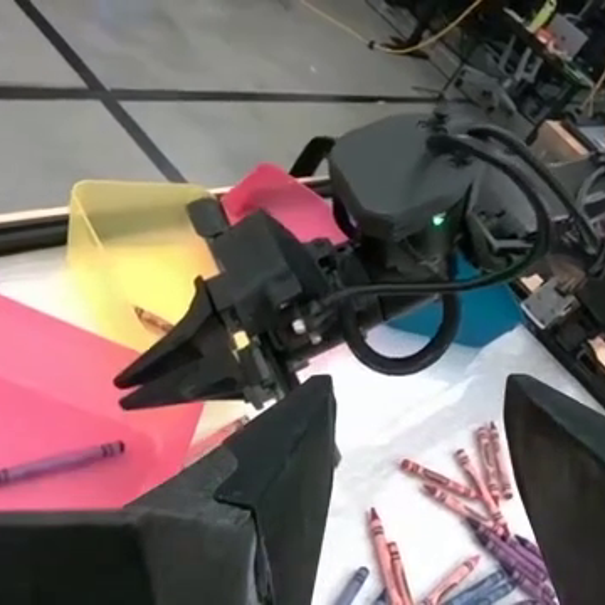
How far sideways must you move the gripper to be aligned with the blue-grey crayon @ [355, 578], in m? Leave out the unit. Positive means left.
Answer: +0.022
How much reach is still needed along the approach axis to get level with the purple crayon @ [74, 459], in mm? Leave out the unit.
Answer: 201
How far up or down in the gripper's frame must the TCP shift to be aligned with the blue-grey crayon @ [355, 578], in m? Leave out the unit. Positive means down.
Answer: +0.281
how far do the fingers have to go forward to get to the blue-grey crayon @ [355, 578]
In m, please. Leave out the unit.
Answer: 0.221
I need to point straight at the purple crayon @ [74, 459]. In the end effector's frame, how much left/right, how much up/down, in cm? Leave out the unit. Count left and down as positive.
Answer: (+20.4, +15.9)
